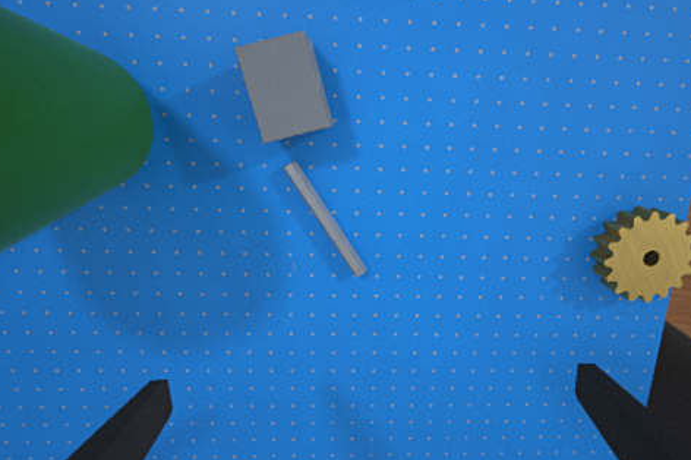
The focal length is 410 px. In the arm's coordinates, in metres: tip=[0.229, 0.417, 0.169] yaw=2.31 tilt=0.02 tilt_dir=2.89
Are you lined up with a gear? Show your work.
Gear: at (631, 246)
Spot straight below the gripper: (370, 274)
Offset right in the image ≈ 0.110 m
Offset up in the image ≈ 0.014 m
Image right, in the arm's axes = (cos(yaw), sin(yaw)) = (cos(2.31), sin(2.31)) = (-0.674, 0.739)
Image up, in the arm's axes = (-sin(yaw), cos(yaw)) = (-0.739, -0.674)
Move = offset right × image right + offset up × image up = 0.110 × (-0.674, 0.739) + 0.014 × (-0.739, -0.674) = (-0.084, 0.072) m
Target = tip + move = (0.229, 0.417) + (-0.084, 0.072) = (0.145, 0.489) m
Distance to move = √((-0.084)² + 0.072²) = 0.111 m
Lined up (within 0.02 m)? 0.111 ≥ 0.02, so no
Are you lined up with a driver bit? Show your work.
Driver bit: at (324, 219)
Spot straight below the gripper: (370, 274)
Offset right in the image ≈ -0.018 m
Offset up in the image ≈ 0.027 m
Image right, in the arm's axes = (cos(yaw), sin(yaw)) = (cos(2.31), sin(2.31)) = (-0.674, 0.739)
Image up, in the arm's axes = (-sin(yaw), cos(yaw)) = (-0.739, -0.674)
Move = offset right × image right + offset up × image up = -0.018 × (-0.674, 0.739) + 0.027 × (-0.739, -0.674) = (-0.008, -0.032) m
Target = tip + move = (0.229, 0.417) + (-0.008, -0.032) = (0.221, 0.385) m
Distance to move = √((-0.008)² + (-0.032)²) = 0.033 m
Lined up (within 0.02 m)? 0.033 ≥ 0.02, so no
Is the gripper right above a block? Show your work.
Block: at (284, 85)
Spot straight below the gripper: (370, 274)
Offset right in the image ≈ -0.028 m
Offset up in the image ≈ 0.079 m
Image right, in the arm's axes = (cos(yaw), sin(yaw)) = (cos(2.31), sin(2.31)) = (-0.674, 0.739)
Image up, in the arm's axes = (-sin(yaw), cos(yaw)) = (-0.739, -0.674)
Move = offset right × image right + offset up × image up = -0.028 × (-0.674, 0.739) + 0.079 × (-0.739, -0.674) = (-0.040, -0.074) m
Target = tip + move = (0.229, 0.417) + (-0.040, -0.074) = (0.189, 0.343) m
Distance to move = √((-0.040)² + (-0.074)²) = 0.084 m
Lined up (within 0.02 m)? 0.084 ≥ 0.02, so no
